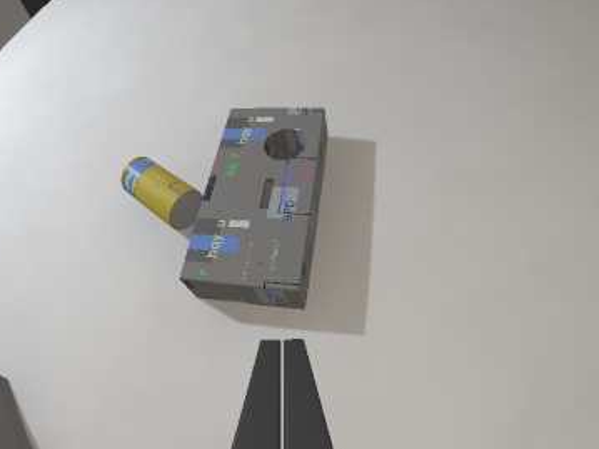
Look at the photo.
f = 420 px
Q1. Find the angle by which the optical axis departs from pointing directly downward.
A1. 32°

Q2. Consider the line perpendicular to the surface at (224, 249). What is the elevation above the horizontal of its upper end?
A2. 90°

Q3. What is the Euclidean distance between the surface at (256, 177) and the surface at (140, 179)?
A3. 7 cm

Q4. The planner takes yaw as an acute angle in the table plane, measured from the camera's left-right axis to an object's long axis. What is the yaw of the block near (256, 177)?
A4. 82°

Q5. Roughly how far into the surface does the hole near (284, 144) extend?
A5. 2 cm

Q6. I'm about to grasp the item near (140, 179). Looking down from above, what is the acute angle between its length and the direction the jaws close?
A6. 40°

